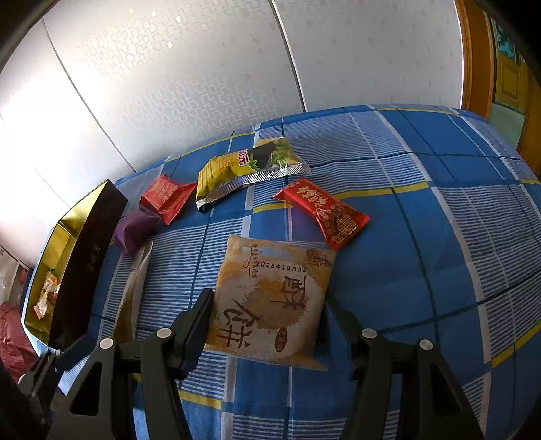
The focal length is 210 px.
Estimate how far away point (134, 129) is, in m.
0.318
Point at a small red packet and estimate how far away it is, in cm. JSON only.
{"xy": [325, 213], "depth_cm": 14.2}
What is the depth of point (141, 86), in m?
0.249
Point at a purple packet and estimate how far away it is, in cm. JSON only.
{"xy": [135, 228], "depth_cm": 20.0}
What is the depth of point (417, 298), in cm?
10.0
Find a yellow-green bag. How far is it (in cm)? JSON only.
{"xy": [243, 166], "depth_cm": 18.6}
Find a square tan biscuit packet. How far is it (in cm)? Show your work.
Location: (271, 298)
Opposite edges: (214, 293), (323, 308)
Span in pixels = sqrt((323 - 214)^2 + (308 - 293)^2) = 110 px
Physical span: about 5.9 cm
Depth = focal length * physical span / span in pixels = 210 * 5.9 / 110 = 11.3 cm
